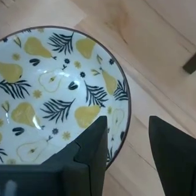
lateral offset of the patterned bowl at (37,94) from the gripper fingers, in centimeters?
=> left 7.4cm
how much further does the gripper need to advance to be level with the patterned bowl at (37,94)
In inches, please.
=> 2.5in
